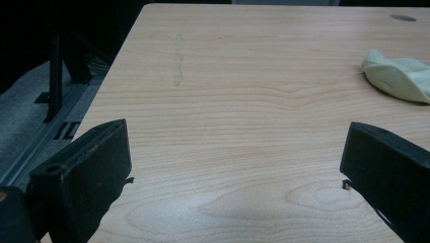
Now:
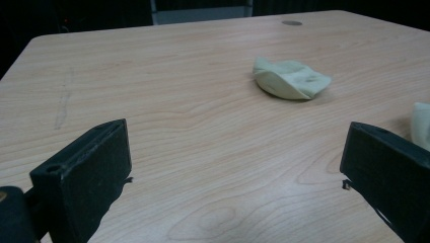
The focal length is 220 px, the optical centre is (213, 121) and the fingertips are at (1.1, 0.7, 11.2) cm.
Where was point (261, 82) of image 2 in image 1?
[372, 76]
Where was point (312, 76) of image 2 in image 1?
out of view
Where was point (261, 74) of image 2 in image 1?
[376, 68]
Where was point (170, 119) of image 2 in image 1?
[277, 96]
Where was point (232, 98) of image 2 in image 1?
[338, 88]
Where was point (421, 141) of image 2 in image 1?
out of view
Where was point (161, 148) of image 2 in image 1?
[271, 120]
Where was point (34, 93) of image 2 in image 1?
[154, 52]
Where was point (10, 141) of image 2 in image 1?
[142, 88]
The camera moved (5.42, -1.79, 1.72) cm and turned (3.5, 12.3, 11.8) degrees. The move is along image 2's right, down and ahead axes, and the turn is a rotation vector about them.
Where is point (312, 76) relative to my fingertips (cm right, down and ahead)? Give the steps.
Same point in image 1: out of view, so can't triangulate
Estimated depth ≈ 26.6 cm
Right of the camera = (x − centre x) × depth ÷ focal length = (312 − 213) × 26.6 ÷ 220 = 12.0 cm
Down from the camera = (y − centre y) × depth ÷ focal length = (76 − 121) × 26.6 ÷ 220 = -5.4 cm
From the fingertips = (right, down, depth) − fingertips = (12.0, -5.4, 26.6) − (1.1, 0.7, 11.2) = (10.9, -6.1, 15.4) cm
Between the fingers? no
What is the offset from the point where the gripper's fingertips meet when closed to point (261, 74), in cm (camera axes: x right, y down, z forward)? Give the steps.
Same point in image 1: (376, 68)
Lens distortion: small
Without the rotation = (376, 68) rotated by (-3.5, -12.3, -11.8) degrees = (300, 64)
Parallax in x = 300 − 261 = 39 px
Pixels from centre = 300 − 213 = 87 px
Depth = (focal length × move right − pixels from centre × move ahead) ÷ parallax = (220 × 5.42 − 87 × 1.72) ÷ 39 = (1192.4 − 149.64) ÷ 39 = 1042.76 ÷ 39 = 26.7 cm
Right of the camera = (x − centre x) × depth ÷ focal length = (261 − 213) × 26.7 ÷ 220 = 5.8 cm
Down from the camera = (y − centre y) × depth ÷ focal length = (74 − 121) × 26.7 ÷ 220 = -5.7 cm
From the fingertips = (right, down, depth) − fingertips = (5.8, -5.7, 26.7) − (1.1, 0.7, 11.2) = (4.7, -6.4, 15.5) cm
Between the fingers? no
